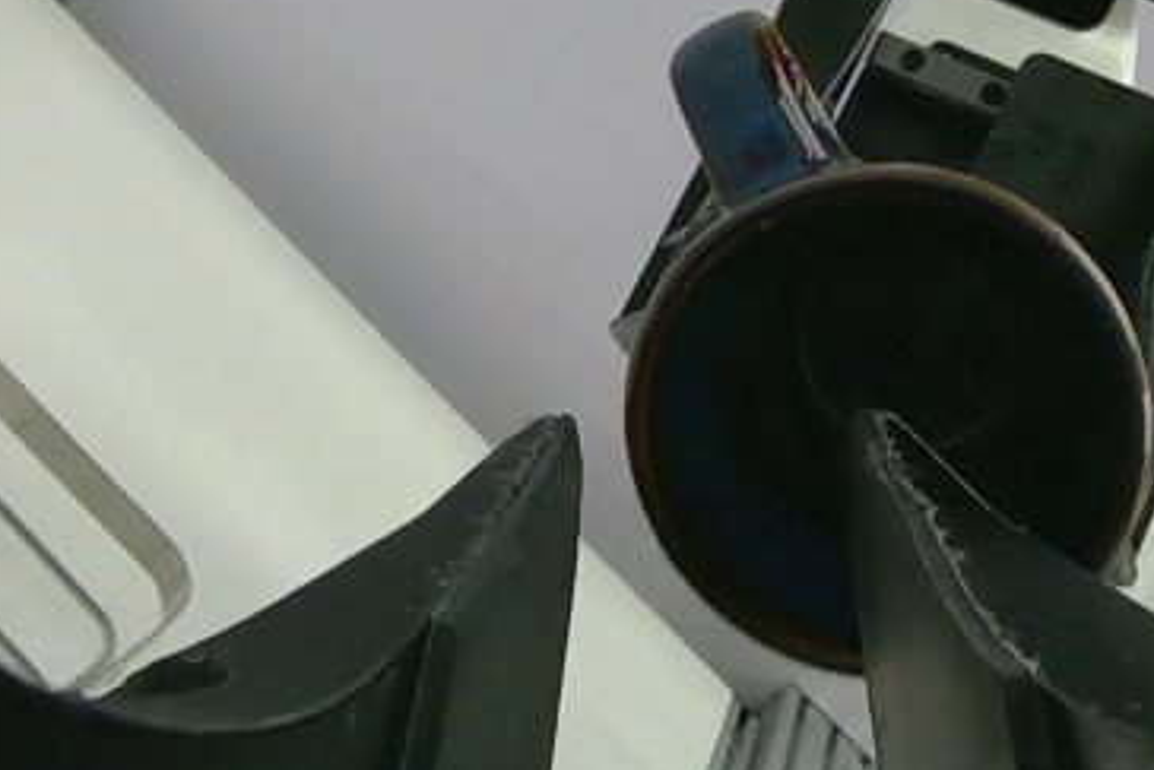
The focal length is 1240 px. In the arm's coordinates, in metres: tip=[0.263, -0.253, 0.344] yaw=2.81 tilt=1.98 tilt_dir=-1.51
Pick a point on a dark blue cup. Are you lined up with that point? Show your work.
Dark blue cup: at (851, 283)
Going straight down, the gripper lands at: (666, 487)
Error right in the picture ≈ 0.006 m
Error up in the picture ≈ 0.023 m
Picture right, in the arm's axes = (cos(yaw), sin(yaw)) = (cos(2.81), sin(2.81)) = (-0.946, 0.326)
Picture up, in the arm's axes = (-sin(yaw), cos(yaw)) = (-0.326, -0.946)
Move = error right × picture right + error up × picture up = 0.006 × (-0.946, 0.326) + 0.023 × (-0.326, -0.946) = (-0.013, -0.020) m
New position = tip + move = (0.263, -0.253) + (-0.013, -0.020) = (0.250, -0.273) m
Distance to move = √((-0.013)² + (-0.020)²) = 0.024 m
Lined up (within 0.02 m)? 0.024 ≥ 0.02, so no
